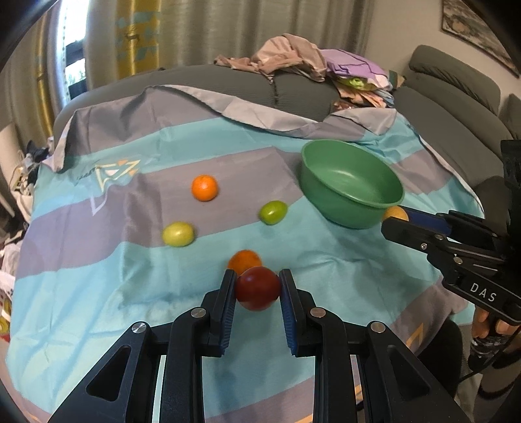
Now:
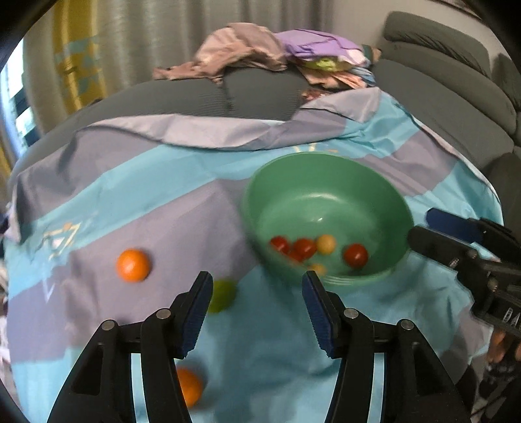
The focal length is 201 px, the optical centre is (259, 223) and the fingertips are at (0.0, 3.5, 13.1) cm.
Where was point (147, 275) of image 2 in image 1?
[214, 198]
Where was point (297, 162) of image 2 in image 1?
[333, 146]
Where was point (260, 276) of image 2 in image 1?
[306, 203]
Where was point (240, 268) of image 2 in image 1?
[291, 198]
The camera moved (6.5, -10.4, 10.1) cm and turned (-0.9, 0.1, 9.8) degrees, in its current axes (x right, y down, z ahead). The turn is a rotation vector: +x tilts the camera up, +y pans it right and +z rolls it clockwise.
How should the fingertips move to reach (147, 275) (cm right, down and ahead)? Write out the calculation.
Match in image 1: (214, 198)
Lens distortion: too large to triangulate
Depth by eye ≈ 23.2 cm
Right of the camera ≈ -14.9 cm
Down from the camera ≈ 7.0 cm
From the fingertips = (right, down, depth) − fingertips = (-14.9, 7.0, 23.2) − (0.0, 3.5, 13.1) = (-14.9, 3.5, 10.1) cm
Between the fingers? no
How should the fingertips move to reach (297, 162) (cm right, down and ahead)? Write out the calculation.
Match in image 1: (333, 146)
Lens distortion: too large to triangulate
Depth by eye ≈ 27.7 cm
Right of the camera ≈ 5.4 cm
Down from the camera ≈ -8.7 cm
From the fingertips = (right, down, depth) − fingertips = (5.4, -8.7, 27.7) − (0.0, 3.5, 13.1) = (5.4, -12.2, 14.6) cm
Between the fingers? no
